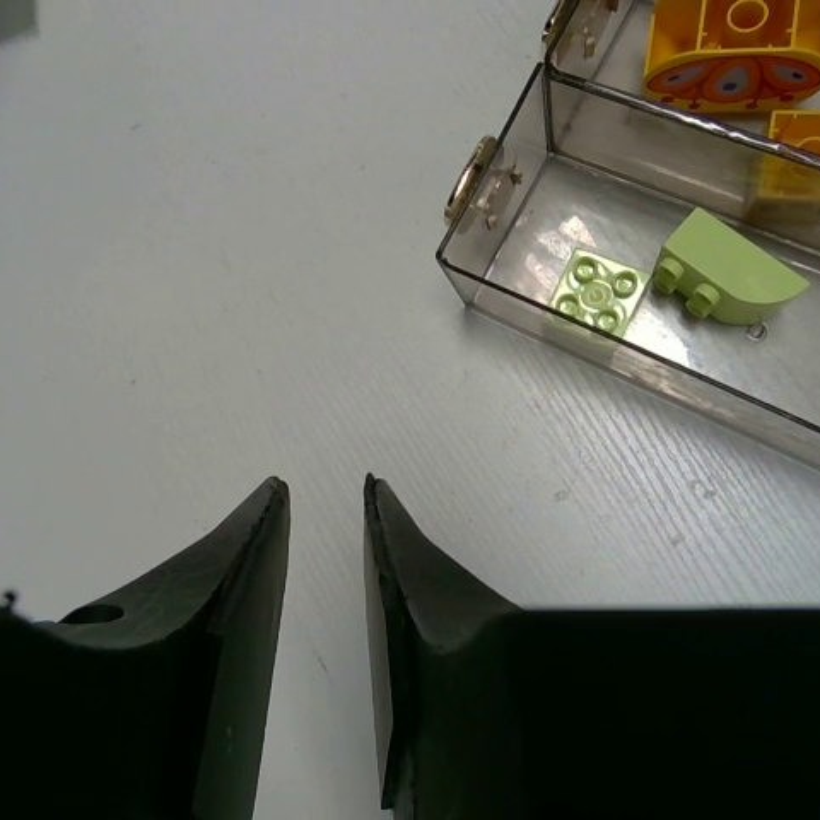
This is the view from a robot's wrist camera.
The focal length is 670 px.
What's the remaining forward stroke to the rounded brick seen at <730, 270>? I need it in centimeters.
Ignoring sideways offset, the rounded brick seen at <730, 270> is ahead of the fingertips along the tool axis by 11.3cm.
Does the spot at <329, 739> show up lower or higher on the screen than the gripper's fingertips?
In the image, the spot at <329, 739> appears lower than the gripper's fingertips.
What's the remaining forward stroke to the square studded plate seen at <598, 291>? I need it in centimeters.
Ignoring sideways offset, the square studded plate seen at <598, 291> is ahead of the fingertips along the tool axis by 12.7cm.
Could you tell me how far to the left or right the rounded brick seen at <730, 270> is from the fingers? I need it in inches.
The horizontal offset in the image from the tool tip to the rounded brick seen at <730, 270> is 5.6in right.
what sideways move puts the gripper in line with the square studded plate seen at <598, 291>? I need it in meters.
The off-center distance of the square studded plate seen at <598, 291> from the gripper centerline is 0.103m right.
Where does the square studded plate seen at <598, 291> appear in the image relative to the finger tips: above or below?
In the image, the square studded plate seen at <598, 291> is above the finger tips.
